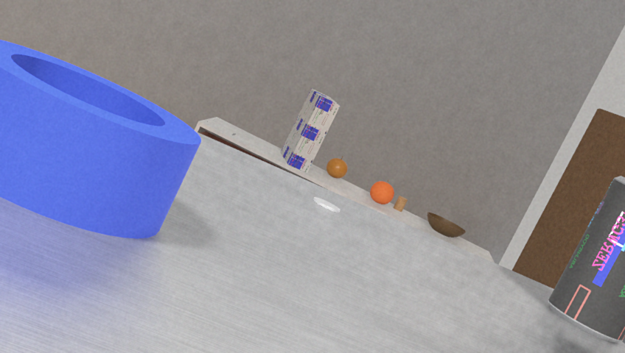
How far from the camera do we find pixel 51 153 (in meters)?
0.397

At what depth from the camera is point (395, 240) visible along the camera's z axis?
755mm

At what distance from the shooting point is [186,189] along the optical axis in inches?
22.75

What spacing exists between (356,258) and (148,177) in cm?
22.7

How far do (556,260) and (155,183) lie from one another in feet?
7.673

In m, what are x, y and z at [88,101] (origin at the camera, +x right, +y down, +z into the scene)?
(-0.113, -0.038, 0.487)

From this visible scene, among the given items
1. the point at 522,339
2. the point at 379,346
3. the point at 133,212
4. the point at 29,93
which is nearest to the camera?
the point at 29,93

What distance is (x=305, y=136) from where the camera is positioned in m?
2.557

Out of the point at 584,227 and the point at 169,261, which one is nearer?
the point at 169,261

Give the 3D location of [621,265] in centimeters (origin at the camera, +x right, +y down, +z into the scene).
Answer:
(24.0, 6.9, 74.8)

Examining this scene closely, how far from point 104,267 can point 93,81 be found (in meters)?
0.141

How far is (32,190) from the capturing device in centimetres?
39.9

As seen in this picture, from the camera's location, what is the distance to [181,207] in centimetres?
53.0

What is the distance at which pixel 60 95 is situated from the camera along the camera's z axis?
15.72 inches

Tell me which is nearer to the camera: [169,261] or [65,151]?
[65,151]

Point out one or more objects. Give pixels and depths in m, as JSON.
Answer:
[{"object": "coin", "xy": [326, 204], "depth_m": 0.750}]

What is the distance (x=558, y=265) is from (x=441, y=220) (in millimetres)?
345

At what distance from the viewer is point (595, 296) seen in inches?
29.68
